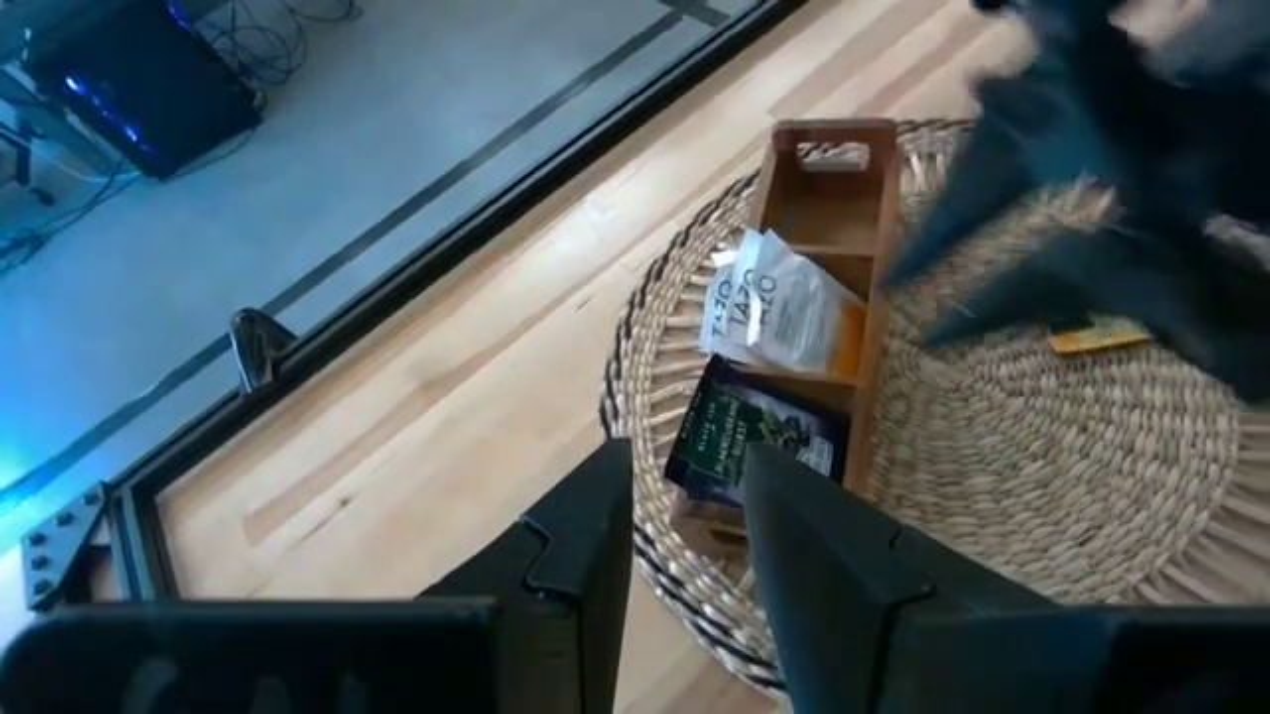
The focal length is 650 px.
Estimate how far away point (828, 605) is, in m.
0.072
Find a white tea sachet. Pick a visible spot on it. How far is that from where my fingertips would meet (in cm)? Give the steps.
Where the fingertips would meet: pixel (700, 475), depth ≈ 11.0 cm
White tea sachet: pixel (772, 308), depth ≈ 30.1 cm
Forward = object depth − fingertip depth = 30.1 − 11.0 = 19.1 cm
Right of the fingertips ≈ 5.2 cm
Down from the fingertips ≈ -4.4 cm
Total distance = √(forward² + right² + down²) = √(19.1² + 5.2² + (-4.4)²) = 20.3 cm
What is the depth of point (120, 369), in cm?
180.8
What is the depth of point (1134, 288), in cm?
20.7
